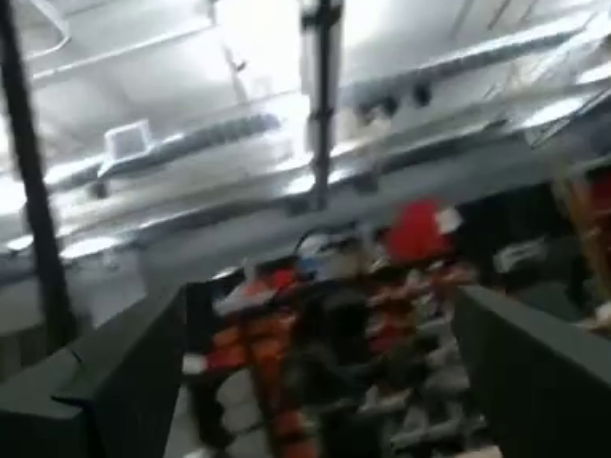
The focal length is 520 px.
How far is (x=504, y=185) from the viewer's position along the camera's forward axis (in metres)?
4.671

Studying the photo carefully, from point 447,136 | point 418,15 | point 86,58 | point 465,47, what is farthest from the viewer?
point 447,136

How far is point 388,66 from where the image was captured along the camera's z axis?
143.54 inches

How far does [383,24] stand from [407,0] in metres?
0.206

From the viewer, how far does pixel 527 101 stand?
453.6 centimetres

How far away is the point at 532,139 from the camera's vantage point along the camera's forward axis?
476.0 centimetres

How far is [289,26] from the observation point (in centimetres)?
295.1

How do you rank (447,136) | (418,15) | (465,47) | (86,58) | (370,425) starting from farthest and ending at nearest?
(447,136) → (465,47) → (418,15) → (86,58) → (370,425)

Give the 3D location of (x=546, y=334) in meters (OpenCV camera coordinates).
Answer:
(0.038, 0.017, 0.083)

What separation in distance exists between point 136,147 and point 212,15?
1216 mm

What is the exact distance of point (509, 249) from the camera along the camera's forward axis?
4.457 meters

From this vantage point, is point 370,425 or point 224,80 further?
point 224,80

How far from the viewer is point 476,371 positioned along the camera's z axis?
100 mm

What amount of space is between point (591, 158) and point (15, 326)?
17.277 ft

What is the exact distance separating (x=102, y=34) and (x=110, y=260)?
7.659ft

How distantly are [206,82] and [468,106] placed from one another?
2433 millimetres

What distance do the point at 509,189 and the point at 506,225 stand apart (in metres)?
0.347

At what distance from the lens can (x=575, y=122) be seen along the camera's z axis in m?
4.785

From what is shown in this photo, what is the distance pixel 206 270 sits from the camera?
4.518 meters

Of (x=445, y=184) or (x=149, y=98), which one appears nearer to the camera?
(x=149, y=98)

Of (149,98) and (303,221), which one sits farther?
(303,221)

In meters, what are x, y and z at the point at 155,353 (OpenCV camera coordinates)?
(-0.024, 0.020, 0.081)

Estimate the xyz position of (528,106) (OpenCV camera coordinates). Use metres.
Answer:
(1.926, -1.064, 4.543)
